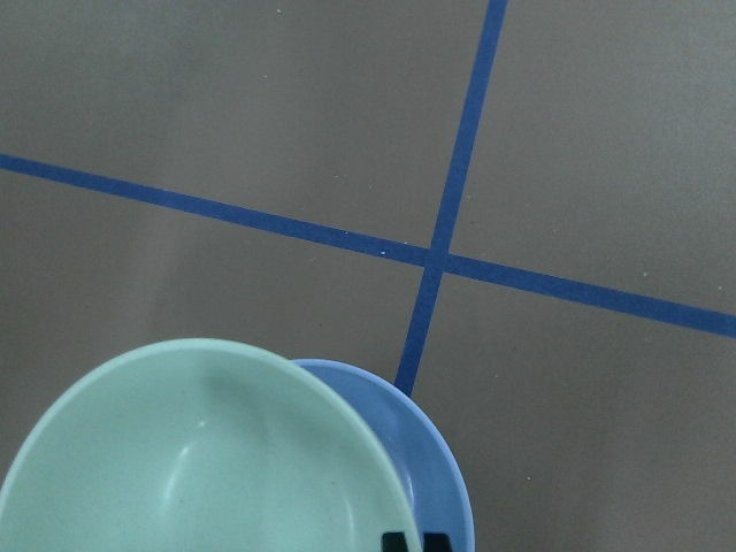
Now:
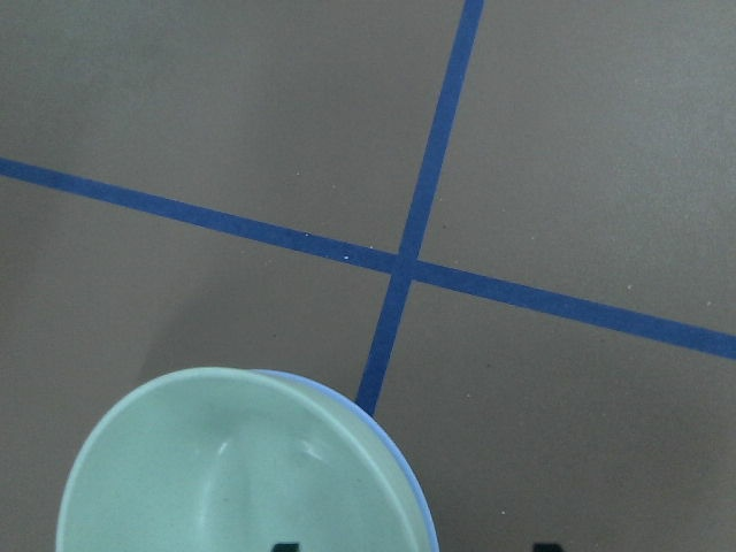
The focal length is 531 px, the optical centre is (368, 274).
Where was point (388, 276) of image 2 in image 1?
[421, 269]
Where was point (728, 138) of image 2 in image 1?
out of view
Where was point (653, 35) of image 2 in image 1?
[670, 32]
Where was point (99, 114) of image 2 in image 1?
[154, 126]
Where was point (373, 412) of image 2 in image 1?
[410, 392]
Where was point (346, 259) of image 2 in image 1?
[383, 254]
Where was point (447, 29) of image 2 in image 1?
[472, 33]
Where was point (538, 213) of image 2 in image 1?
[559, 207]
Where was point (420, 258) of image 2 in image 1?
[450, 251]
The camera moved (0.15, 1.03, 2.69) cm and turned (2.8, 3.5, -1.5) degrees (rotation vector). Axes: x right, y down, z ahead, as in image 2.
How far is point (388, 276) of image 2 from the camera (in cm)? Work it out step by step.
Same point in image 1: (421, 269)
Lens distortion: small
Corrected for the turn = (421, 269) rotated by (-2.8, -3.5, 1.5) degrees = (388, 296)
Parallax in y = 296 - 276 = 20 px
Pixels from centre = 296 - 274 = 22 px
Depth = (focal length × move down - pixels from centre × move ahead) / parallax = (531 × 1.03 - 22 × 2.69) / 20 = (546.93 - 59.18) / 20 = 487.75 / 20 = 24.4 cm
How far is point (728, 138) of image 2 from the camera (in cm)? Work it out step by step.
Same point in image 1: out of view, so can't triangulate
Depth ≈ 24.1 cm
